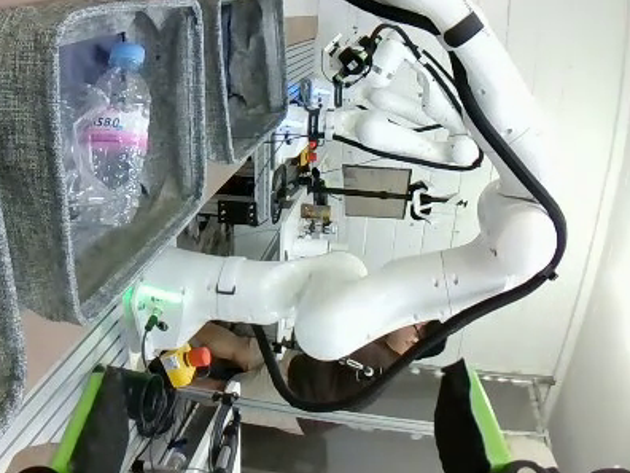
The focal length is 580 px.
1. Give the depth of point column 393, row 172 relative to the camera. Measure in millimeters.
It's 2513 millimeters away.
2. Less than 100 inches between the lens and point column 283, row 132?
yes
